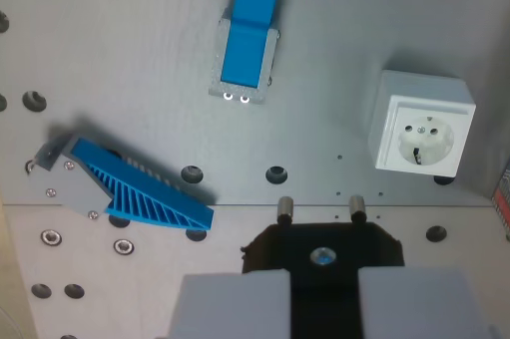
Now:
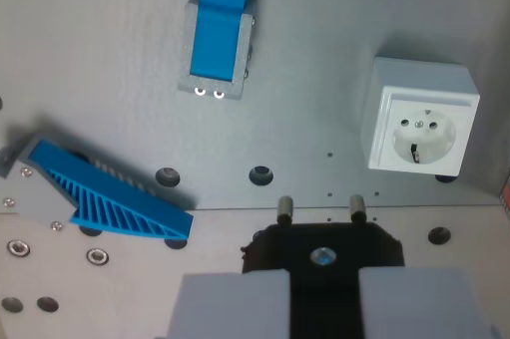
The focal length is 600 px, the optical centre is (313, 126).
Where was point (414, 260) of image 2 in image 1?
[413, 260]
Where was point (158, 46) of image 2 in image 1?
[190, 55]
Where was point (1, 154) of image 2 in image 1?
[44, 149]
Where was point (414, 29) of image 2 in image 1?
[418, 46]
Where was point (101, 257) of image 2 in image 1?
[127, 247]
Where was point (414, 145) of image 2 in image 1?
[416, 148]
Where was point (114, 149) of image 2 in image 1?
[145, 147]
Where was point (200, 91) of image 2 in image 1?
[228, 96]
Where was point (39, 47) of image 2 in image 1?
[84, 54]
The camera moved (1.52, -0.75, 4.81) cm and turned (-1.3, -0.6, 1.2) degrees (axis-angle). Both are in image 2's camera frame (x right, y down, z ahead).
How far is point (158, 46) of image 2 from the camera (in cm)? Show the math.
Match in image 1: (190, 55)
Lens distortion: small
Corrected for the turn = (190, 55) rotated by (1.3, 0.6, -1.2) degrees = (195, 44)
Disparity in x = 195 - 158 = 37 px
Pixels from centre = 195 - 313 = -118 px
Depth = (focal length * move right - pixels from centre * move ahead) / disparity = (600 * 1.52 - (-118) * 4.81) / 37 = (912 - (-567.58)) / 37 = 1479.58 / 37 = 40.0 cm
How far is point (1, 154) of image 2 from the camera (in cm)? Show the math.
Match in image 1: (44, 149)
Lens distortion: small
Corrected for the turn = (44, 149) rotated by (1.3, 0.6, -1.2) degrees = (52, 141)
Disparity in x = 52 - 1 = 51 px
Pixels from centre = 52 - 313 = -261 px
Depth = (focal length * move right - pixels from centre * move ahead) / disparity = (600 * 1.52 - (-261) * 4.81) / 51 = (912 - (-1255.41)) / 51 = 2167.41 / 51 = 42.5 cm
